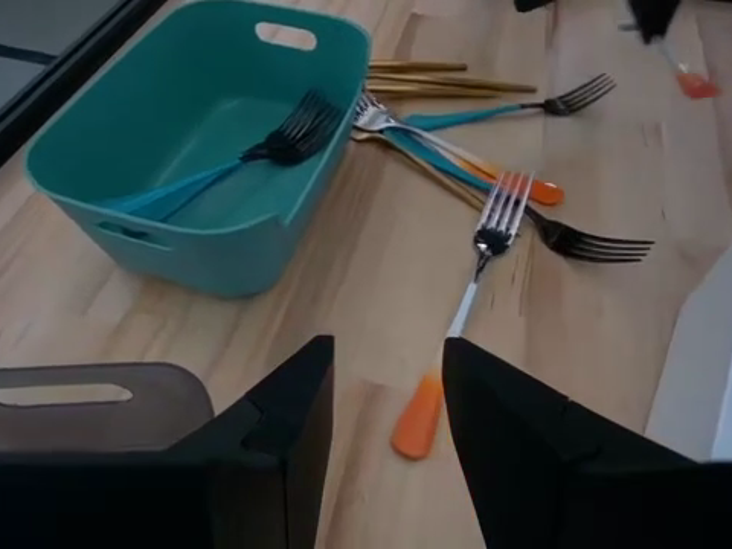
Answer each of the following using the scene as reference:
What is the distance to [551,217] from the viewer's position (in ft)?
1.14

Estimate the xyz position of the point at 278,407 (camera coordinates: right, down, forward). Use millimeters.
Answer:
(-13, 19, 71)

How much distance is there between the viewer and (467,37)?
479mm

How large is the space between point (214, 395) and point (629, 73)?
0.44m

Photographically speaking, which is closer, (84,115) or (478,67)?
(84,115)

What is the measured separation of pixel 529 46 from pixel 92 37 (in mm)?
402

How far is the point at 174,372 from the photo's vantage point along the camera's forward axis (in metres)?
0.18

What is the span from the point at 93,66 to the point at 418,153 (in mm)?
295

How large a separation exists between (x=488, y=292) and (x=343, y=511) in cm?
15.4

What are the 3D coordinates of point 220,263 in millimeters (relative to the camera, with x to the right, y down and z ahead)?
(-76, -6, 255)

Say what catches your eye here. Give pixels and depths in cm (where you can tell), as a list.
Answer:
- teal-handled fork [177, 192]: 31.9 cm
- grey bin [46, 403]
- teal bin [107, 200]

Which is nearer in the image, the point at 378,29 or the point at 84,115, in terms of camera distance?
the point at 84,115

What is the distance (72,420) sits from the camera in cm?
21.6

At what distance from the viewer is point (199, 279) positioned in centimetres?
27.9

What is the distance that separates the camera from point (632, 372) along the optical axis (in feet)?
0.93

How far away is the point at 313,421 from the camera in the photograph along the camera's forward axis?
76 millimetres

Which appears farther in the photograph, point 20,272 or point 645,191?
point 645,191

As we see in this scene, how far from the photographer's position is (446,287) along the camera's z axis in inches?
12.24
